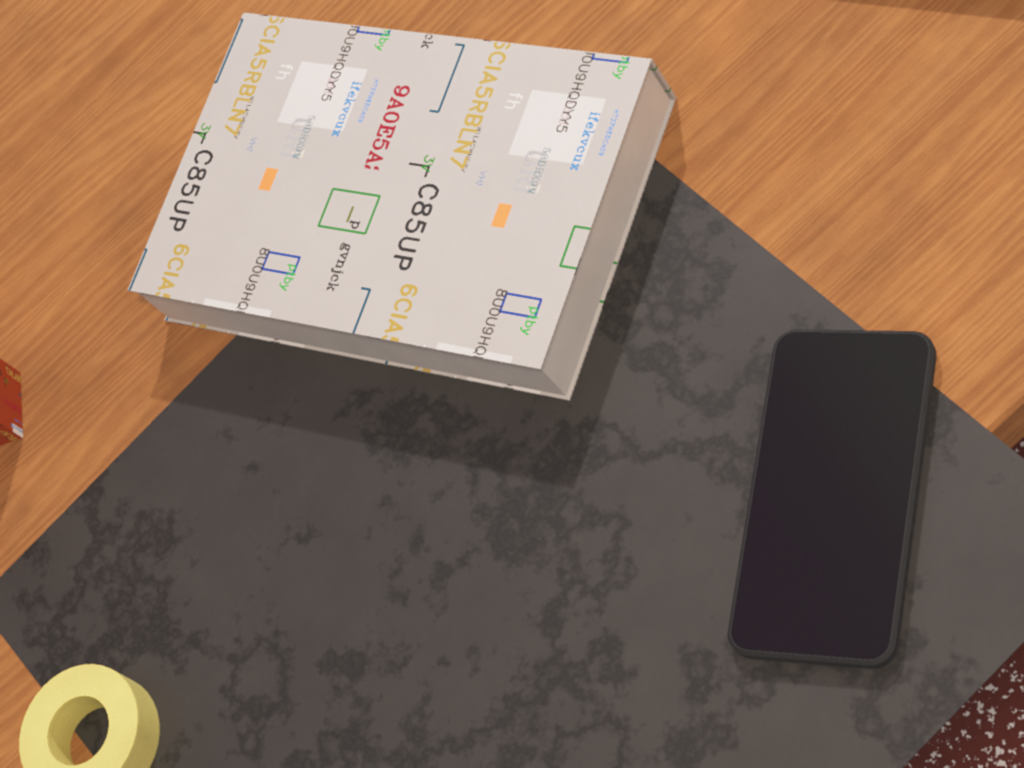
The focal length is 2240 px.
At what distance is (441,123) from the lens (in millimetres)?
1035

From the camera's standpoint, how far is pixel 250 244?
1.050m

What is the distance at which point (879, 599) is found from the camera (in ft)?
2.924

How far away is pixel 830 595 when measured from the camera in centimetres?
90.0

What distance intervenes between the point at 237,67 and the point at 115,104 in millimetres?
102

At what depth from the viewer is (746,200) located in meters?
0.998

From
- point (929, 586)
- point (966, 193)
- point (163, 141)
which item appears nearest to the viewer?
point (929, 586)

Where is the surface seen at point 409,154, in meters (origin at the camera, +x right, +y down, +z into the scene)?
(-0.047, -0.106, 1.035)

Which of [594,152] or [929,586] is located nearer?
[929,586]

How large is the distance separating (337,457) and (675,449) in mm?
164

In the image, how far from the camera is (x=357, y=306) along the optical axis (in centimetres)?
101.2

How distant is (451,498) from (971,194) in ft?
0.859

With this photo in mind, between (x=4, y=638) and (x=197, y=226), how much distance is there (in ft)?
0.706

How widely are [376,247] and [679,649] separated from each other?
23.7 centimetres

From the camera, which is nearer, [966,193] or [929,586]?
[929,586]

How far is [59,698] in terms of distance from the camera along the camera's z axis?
39.77 inches

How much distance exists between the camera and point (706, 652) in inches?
36.20

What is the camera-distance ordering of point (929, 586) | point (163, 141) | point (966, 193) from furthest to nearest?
point (163, 141)
point (966, 193)
point (929, 586)

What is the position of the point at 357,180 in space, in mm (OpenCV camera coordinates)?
(-72, -95, 1041)

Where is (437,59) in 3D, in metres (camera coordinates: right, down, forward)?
(-0.035, -0.152, 1.051)

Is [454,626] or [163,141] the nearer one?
[454,626]

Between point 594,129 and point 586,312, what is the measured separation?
0.082 m

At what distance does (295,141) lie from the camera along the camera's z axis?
1.065 m
